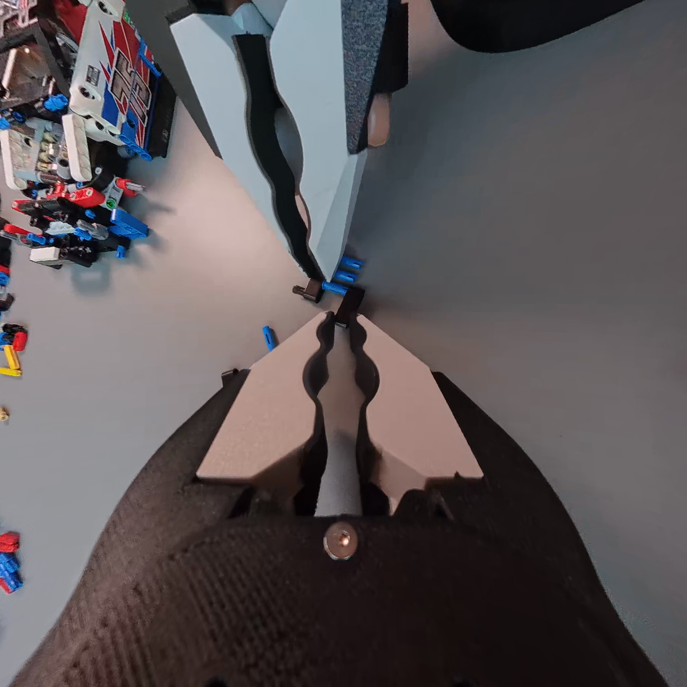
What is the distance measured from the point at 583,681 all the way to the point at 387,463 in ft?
0.131

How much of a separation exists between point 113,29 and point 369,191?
0.691ft

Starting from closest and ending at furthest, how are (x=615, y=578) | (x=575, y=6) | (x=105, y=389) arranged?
1. (x=615, y=578)
2. (x=575, y=6)
3. (x=105, y=389)

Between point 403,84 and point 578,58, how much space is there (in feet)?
0.352

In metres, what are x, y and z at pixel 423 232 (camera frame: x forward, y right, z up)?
(0.154, 0.042, 0.059)

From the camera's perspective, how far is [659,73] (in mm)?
132

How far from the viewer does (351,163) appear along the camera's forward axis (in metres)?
0.106

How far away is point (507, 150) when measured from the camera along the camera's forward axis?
0.482 ft

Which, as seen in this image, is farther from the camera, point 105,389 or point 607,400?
point 105,389

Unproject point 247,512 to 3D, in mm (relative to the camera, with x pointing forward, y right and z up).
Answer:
(61, -20, -36)

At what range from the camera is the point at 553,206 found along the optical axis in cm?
13.7

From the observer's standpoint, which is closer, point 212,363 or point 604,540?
point 604,540

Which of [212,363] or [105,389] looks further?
[105,389]

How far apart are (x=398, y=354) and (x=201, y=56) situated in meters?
0.124

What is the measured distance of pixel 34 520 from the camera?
0.201 meters

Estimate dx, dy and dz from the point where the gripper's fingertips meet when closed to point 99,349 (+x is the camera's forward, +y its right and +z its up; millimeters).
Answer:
(56, -177, -18)

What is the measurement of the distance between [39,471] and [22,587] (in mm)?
74

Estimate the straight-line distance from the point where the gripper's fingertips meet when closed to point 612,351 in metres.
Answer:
0.119

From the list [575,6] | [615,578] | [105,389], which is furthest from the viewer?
[105,389]

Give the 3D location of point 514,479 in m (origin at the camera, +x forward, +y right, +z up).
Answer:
(0.064, 0.038, -0.030)

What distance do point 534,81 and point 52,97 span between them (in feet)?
0.925

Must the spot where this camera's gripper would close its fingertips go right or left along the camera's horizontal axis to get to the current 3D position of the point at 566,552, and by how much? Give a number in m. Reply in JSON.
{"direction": "right", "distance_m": 0.040}

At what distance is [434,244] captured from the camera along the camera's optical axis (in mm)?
151

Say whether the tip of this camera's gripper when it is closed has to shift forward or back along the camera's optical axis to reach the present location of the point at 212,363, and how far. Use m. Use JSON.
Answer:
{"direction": "forward", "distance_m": 0.027}

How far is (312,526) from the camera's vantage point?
0.171ft

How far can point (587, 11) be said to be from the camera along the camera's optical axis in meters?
0.139

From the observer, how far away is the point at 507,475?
0.213 feet
